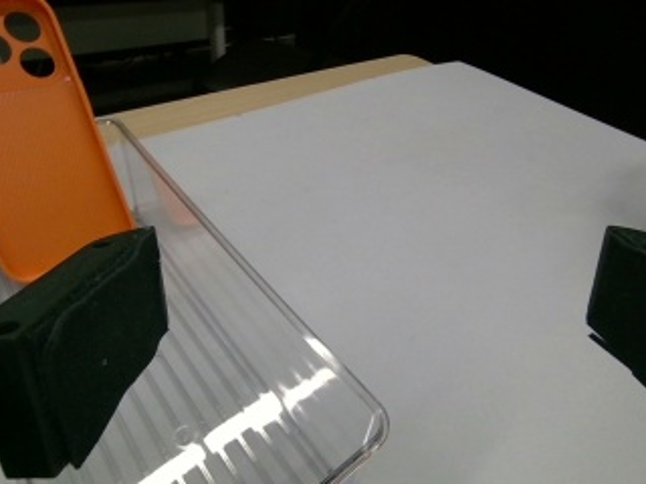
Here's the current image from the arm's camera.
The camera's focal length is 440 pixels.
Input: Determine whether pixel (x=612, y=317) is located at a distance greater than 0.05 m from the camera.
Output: yes
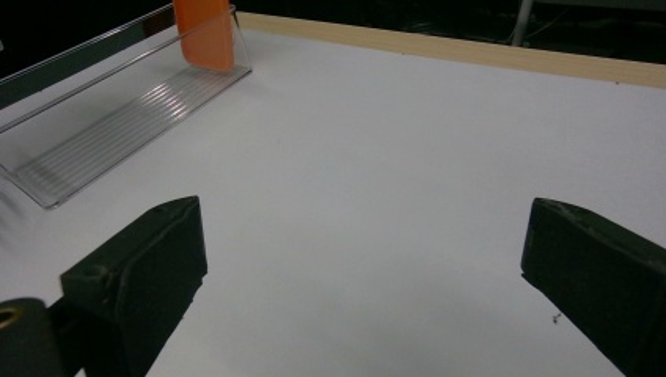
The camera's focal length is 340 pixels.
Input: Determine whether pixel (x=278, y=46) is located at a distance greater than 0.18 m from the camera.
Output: yes
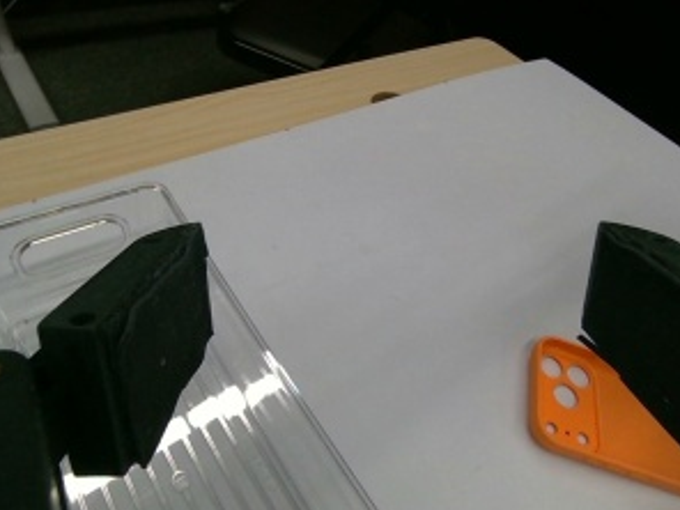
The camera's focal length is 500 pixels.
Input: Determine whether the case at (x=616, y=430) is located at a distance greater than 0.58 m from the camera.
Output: no
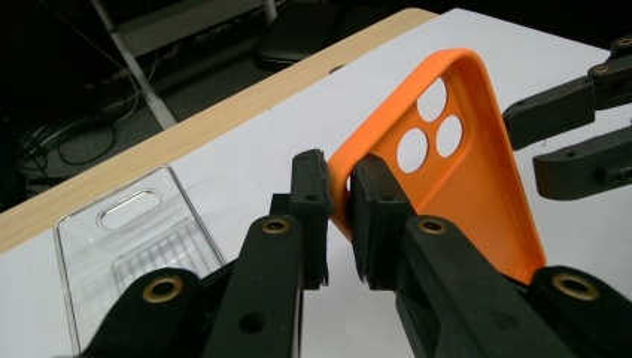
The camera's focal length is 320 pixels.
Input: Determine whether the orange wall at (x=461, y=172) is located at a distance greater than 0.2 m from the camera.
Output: no
